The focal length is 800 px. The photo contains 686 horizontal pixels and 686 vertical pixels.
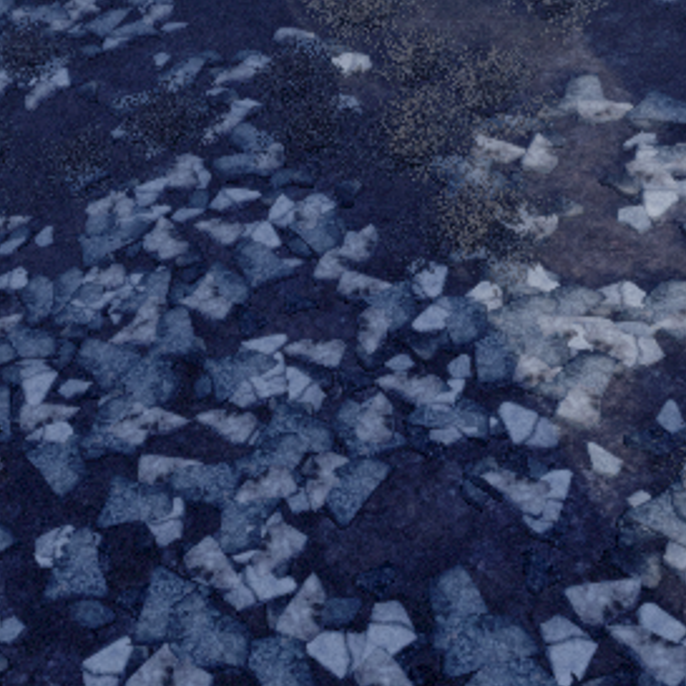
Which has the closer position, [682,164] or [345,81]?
[682,164]

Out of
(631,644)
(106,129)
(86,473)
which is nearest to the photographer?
(631,644)

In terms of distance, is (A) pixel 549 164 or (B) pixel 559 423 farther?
(A) pixel 549 164

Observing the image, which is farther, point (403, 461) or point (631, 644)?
point (403, 461)

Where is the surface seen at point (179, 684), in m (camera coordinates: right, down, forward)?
(-1.06, 2.25, 4.90)

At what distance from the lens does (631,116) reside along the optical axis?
8.87 metres

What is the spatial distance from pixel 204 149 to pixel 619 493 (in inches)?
217

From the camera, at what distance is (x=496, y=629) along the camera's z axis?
5.20 meters

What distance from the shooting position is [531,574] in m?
5.54

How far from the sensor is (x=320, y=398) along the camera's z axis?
21.6 feet

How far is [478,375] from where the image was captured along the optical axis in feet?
21.9

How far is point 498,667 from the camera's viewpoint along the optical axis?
5042 millimetres

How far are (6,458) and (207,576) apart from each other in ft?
6.77

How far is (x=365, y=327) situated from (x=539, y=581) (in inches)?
102

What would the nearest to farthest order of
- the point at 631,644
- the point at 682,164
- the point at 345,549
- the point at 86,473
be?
the point at 631,644, the point at 345,549, the point at 86,473, the point at 682,164

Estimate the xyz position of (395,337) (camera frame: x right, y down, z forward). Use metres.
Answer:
(0.40, 0.02, 7.07)

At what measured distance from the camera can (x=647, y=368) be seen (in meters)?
6.81

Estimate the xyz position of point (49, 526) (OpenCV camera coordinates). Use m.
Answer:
(-2.28, 1.42, 5.84)

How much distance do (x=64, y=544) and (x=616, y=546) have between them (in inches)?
155

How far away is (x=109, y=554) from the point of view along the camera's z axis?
563cm

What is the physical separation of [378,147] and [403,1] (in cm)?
220

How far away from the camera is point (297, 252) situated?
7.79 meters

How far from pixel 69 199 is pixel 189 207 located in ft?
4.27
